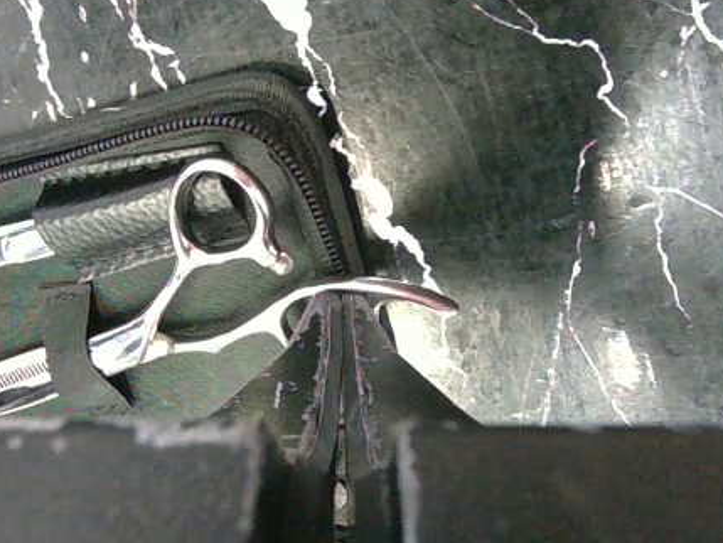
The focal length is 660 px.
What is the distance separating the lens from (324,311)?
13.5 cm

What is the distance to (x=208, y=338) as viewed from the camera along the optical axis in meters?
0.171

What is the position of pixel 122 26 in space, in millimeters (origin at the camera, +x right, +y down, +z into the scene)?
(-58, -59, 155)

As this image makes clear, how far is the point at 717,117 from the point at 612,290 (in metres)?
0.043

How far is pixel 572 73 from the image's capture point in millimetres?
135

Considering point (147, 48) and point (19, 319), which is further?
point (19, 319)

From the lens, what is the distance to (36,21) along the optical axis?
0.159 m

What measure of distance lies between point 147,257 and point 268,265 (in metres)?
0.033

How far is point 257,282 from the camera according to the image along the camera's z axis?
0.162 meters

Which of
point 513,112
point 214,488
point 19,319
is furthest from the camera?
point 19,319

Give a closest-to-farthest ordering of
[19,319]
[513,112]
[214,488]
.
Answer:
[214,488] → [513,112] → [19,319]

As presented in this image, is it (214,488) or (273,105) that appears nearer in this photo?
(214,488)

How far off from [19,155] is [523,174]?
12.5cm

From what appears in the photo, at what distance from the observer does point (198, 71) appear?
154 millimetres

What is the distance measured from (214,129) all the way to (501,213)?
67mm

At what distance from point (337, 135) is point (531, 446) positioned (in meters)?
0.126

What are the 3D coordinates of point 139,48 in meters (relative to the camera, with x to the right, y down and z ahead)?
(-0.054, -0.054, 0.156)

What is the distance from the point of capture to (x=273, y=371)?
101 millimetres

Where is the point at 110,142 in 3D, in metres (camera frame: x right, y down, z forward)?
(-0.060, -0.031, 0.154)

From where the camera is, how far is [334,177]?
0.498 ft

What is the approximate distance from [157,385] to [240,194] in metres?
0.064

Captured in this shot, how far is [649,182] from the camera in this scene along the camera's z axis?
5.51 inches

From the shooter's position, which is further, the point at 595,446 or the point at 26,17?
the point at 26,17
